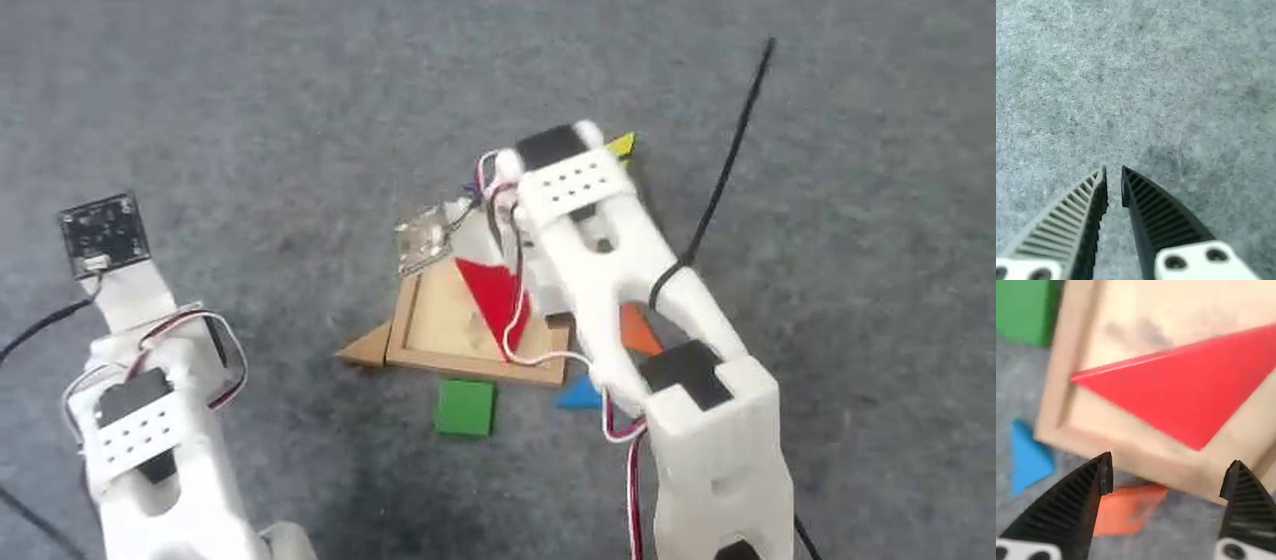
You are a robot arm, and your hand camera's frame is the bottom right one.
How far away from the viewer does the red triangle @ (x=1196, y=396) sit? I'd say 11.9 centimetres.
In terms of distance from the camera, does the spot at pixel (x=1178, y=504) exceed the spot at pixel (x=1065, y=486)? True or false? True.
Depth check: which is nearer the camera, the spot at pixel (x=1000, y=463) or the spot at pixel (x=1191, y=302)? The nearer one is the spot at pixel (x=1191, y=302).
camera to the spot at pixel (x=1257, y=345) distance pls It's about 10.6 centimetres away.
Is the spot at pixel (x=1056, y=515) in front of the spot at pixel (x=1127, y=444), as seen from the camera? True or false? True.
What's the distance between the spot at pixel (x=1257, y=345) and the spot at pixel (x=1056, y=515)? Around 9.8 centimetres.
